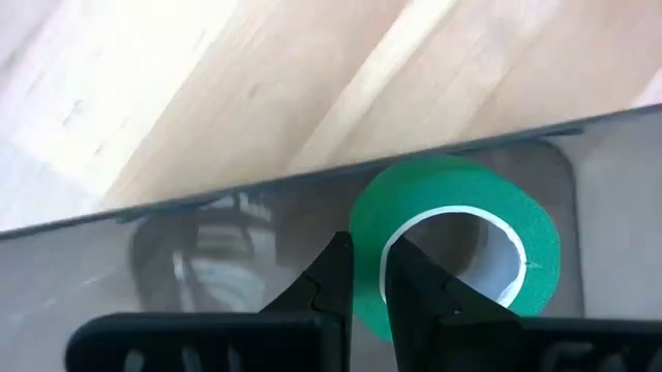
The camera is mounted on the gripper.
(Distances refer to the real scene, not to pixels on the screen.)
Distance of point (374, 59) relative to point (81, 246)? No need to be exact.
13 cm

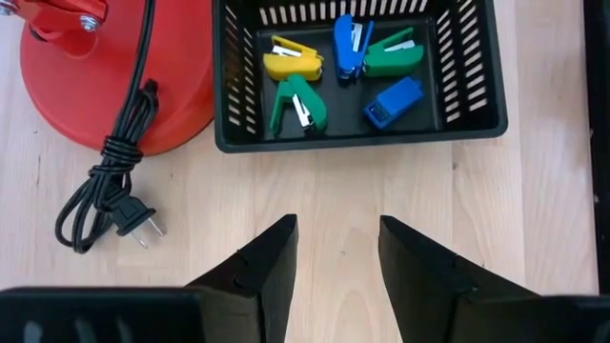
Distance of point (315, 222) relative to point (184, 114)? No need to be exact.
11 cm

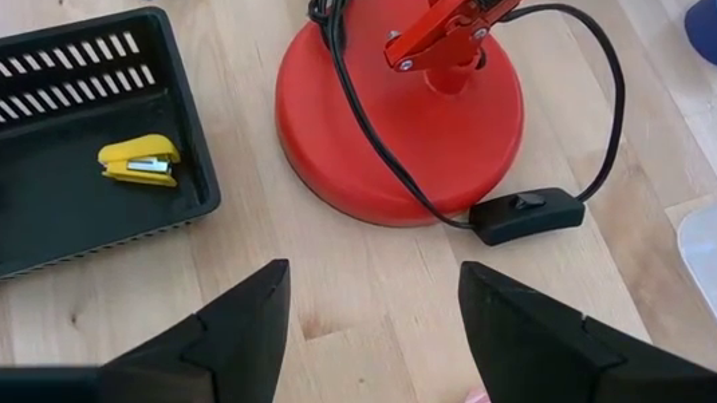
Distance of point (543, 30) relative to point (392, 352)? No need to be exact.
24 cm

